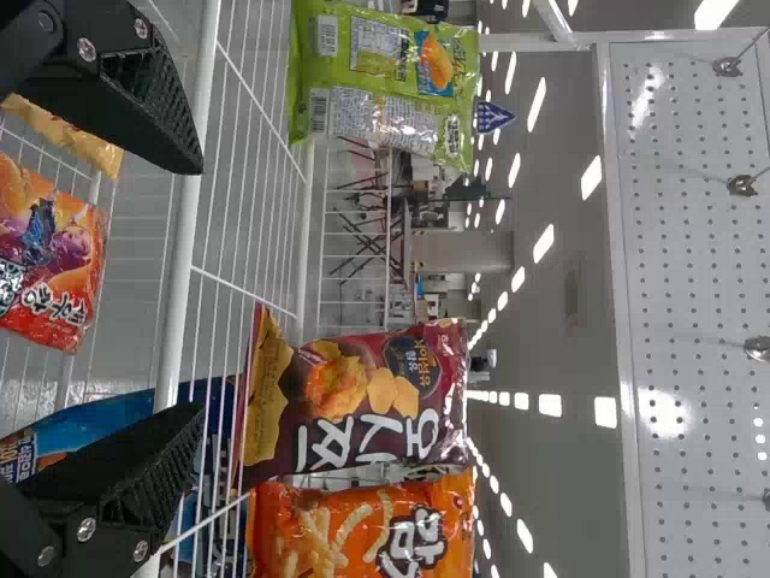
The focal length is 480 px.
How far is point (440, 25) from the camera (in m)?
0.539
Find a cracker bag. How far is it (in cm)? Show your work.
Pixel: (410, 529)
Opposite edges: (249, 524), (472, 524)
Size in pixels = 472 - 249 = 223 px
Physical size ~ 21.3 cm
Depth = focal length * physical size / size in pixels = 480 * 21.3 / 223 = 45.8 cm
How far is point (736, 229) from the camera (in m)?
0.503
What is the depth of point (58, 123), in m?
0.470
